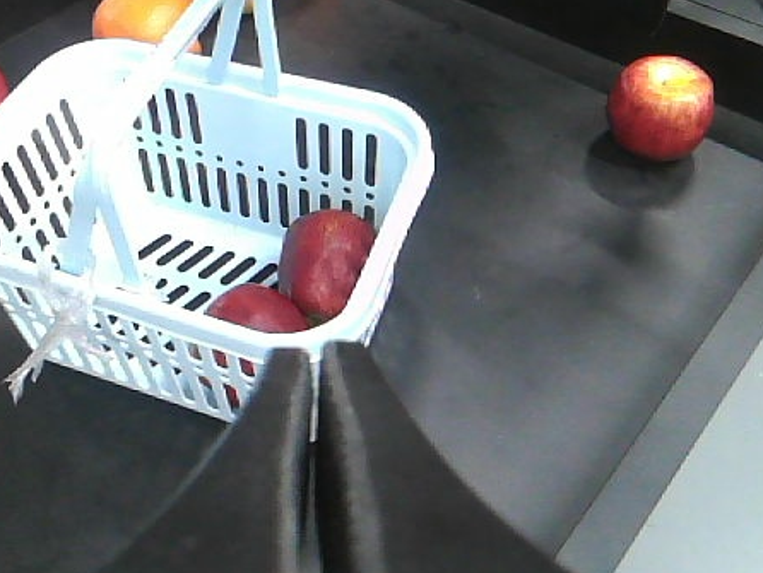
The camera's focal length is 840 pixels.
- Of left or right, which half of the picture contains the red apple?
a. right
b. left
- a
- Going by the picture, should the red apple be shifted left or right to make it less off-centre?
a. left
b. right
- a
